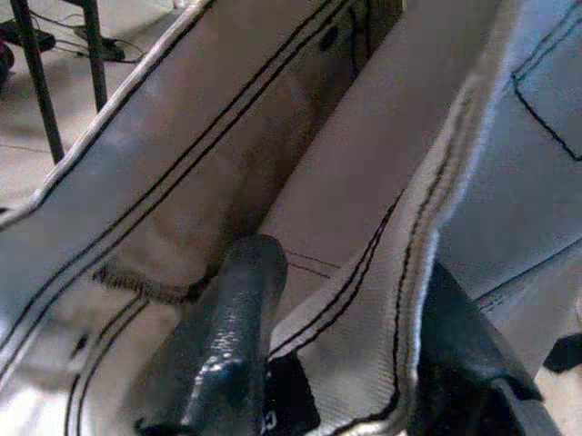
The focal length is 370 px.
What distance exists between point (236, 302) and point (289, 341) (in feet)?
0.095

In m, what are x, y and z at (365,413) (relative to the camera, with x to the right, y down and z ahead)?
(0.013, 0.037, 0.068)

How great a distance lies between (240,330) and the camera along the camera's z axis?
0.062 m

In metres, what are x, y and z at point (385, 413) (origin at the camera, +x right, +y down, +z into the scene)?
(0.016, 0.034, 0.064)

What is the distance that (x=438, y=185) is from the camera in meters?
0.061

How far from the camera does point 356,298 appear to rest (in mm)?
77

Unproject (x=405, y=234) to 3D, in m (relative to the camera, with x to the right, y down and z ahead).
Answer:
(0.020, 0.003, 0.065)

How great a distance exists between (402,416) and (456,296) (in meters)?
0.023

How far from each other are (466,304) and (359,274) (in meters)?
0.022

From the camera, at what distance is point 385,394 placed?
65 mm

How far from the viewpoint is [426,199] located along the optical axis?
0.063 meters

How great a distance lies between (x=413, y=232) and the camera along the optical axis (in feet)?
0.208

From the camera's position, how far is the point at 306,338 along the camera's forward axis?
0.289ft

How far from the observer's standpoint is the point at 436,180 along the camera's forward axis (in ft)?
0.203

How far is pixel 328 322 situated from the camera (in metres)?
0.085
